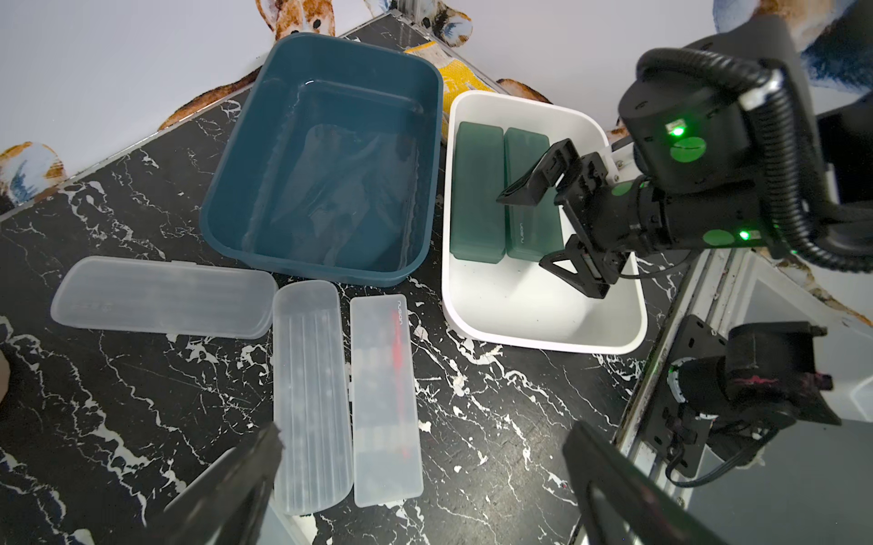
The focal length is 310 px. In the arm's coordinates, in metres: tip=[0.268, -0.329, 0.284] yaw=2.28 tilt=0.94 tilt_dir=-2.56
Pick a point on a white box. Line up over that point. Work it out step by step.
White box: pixel (509, 302)
Spot straight below the gripper: (386, 429)
Error right in the picture ≈ 0.157 m
Error up in the picture ≈ 0.141 m
Picture right, in the arm's axes = (cos(yaw), sin(yaw)) = (cos(2.28), sin(2.28)) = (-0.651, 0.759)
Picture up, in the arm's axes = (-sin(yaw), cos(yaw)) = (-0.759, -0.651)
Move = error right · picture right + error up · picture up = 0.157 · (-0.651, 0.759) + 0.141 · (-0.759, -0.651) = (-0.209, 0.027) m
New position = tip + move = (0.268, -0.329) + (-0.209, 0.027) = (0.059, -0.302) m
Distance to move = √((-0.209)² + 0.027²) = 0.211 m
Lined up already (within 0.02 m)? 0.211 ≥ 0.02, so no
